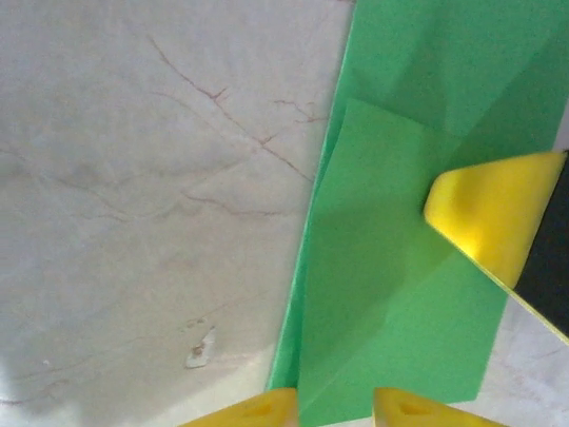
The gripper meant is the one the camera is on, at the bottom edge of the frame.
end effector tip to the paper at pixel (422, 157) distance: 76 millimetres
